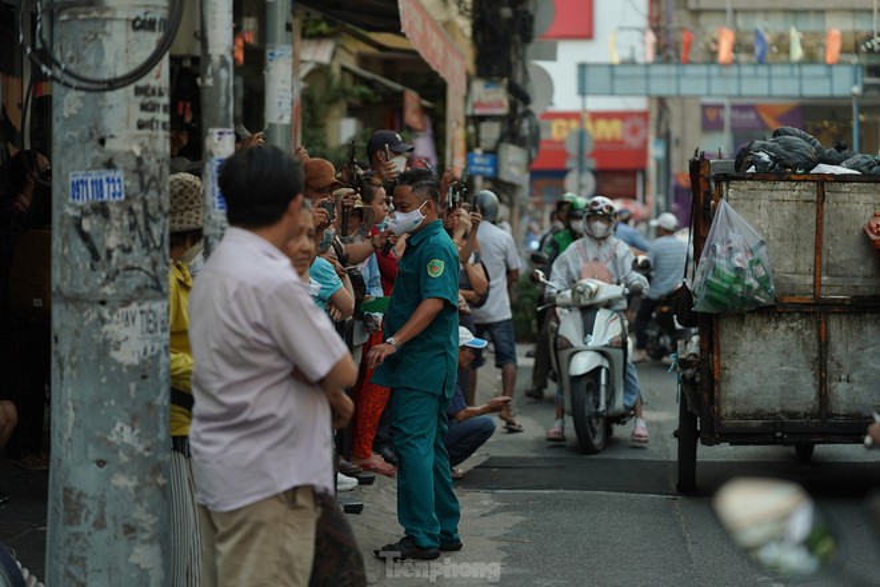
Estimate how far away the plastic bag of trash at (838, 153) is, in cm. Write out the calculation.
Edge pixels: (818, 163), (851, 148)
True size ≈ 21.8 cm
Apparent size = √((851 - 818)² + (163 - 148)²) = 36 px
Focal length ≈ 3150 px
Distance from the camera = focal length × true size / apparent size = 3150 × 21.8 / 36 = 1907.5 cm
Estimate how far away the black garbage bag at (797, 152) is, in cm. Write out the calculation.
Edge pixels: (771, 137), (813, 169)
True size ≈ 31.0 cm
Apparent size = √((813 - 771)² + (169 - 137)²) = 53 px
Distance from the camera = focal length × true size / apparent size = 3150 × 31.0 / 53 = 1842.5 cm
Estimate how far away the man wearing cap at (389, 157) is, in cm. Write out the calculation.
Edge pixels: (371, 135), (403, 170)
True size ≈ 30.3 cm
Apparent size = √((403 - 371)² + (170 - 135)²) = 47 px
Distance from the camera = focal length × true size / apparent size = 3150 × 30.3 / 47 = 2030.7 cm
